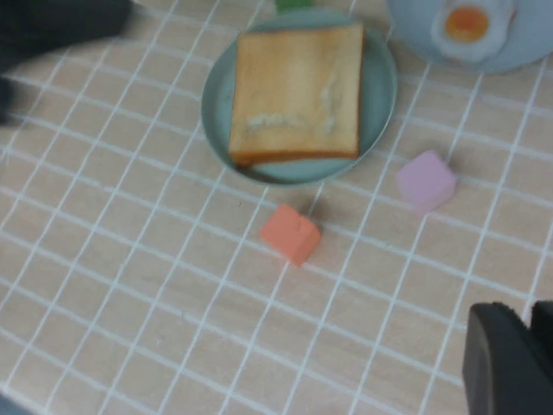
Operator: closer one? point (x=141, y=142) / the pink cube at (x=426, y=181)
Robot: The pink cube at (x=426, y=181).
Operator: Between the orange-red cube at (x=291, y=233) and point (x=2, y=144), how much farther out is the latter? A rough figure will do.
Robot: Roughly 17 cm.
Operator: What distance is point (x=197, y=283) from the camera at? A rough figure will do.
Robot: Roughly 48 cm.
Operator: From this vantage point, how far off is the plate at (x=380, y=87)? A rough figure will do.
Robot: Roughly 50 cm.
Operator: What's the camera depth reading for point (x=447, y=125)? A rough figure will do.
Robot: Roughly 48 cm.
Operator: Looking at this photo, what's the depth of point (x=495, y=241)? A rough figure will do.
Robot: Roughly 43 cm.
